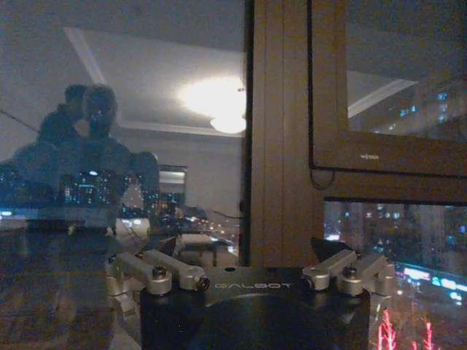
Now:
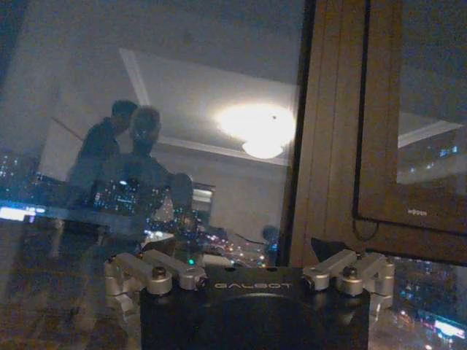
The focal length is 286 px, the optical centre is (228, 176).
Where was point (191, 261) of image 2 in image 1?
hidden
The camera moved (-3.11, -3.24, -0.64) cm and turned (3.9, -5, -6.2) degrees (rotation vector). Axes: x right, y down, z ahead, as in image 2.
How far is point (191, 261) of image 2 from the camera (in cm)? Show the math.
Same point in image 1: hidden, so can't triangulate
Depth ≈ 47.0 cm
